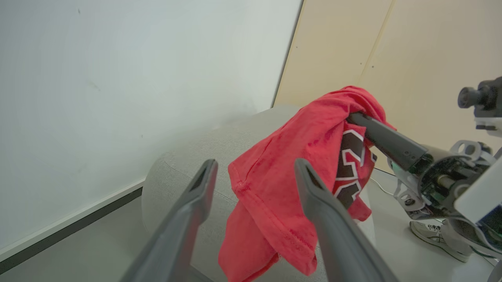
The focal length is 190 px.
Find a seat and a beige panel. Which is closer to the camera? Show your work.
Seat: pixel (176, 180), depth ≈ 42.7 cm
Beige panel: pixel (353, 47), depth ≈ 135.4 cm
Compare the depths: 42.7 < 135.4
Closer: seat
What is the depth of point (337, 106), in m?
0.173
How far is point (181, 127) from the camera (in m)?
0.814
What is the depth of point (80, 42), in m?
0.401
